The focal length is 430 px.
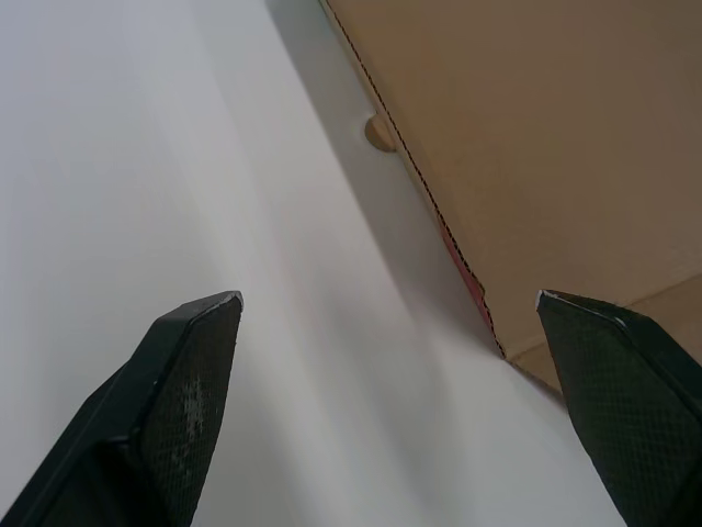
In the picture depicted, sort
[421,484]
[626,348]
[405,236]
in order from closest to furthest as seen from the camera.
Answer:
[626,348], [421,484], [405,236]

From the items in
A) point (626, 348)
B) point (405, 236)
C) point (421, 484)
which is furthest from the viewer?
point (405, 236)

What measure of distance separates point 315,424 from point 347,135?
0.390 ft

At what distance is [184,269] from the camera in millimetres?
153

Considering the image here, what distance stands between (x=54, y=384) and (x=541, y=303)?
0.474ft

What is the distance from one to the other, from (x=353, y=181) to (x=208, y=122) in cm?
6.7

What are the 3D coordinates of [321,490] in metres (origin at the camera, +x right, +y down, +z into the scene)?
(-0.010, 0.068, 0.128)

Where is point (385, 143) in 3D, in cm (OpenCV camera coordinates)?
(1.4, -5.2, 18.5)

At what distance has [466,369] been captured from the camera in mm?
151

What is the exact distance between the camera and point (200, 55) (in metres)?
0.194

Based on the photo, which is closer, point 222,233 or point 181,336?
point 181,336

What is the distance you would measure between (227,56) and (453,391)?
0.174 meters

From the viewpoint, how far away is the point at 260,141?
0.591 feet

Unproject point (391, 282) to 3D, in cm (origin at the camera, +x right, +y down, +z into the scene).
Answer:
(1.4, 0.7, 16.1)

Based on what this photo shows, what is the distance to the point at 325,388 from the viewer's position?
0.142 metres

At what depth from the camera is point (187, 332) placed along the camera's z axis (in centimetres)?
7.0

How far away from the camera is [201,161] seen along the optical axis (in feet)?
0.565

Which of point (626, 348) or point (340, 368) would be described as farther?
point (340, 368)

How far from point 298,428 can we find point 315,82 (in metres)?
0.149

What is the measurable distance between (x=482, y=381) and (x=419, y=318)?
3.1 centimetres

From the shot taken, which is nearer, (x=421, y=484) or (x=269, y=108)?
(x=421, y=484)

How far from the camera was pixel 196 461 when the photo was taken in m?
0.071

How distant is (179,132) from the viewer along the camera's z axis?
177mm
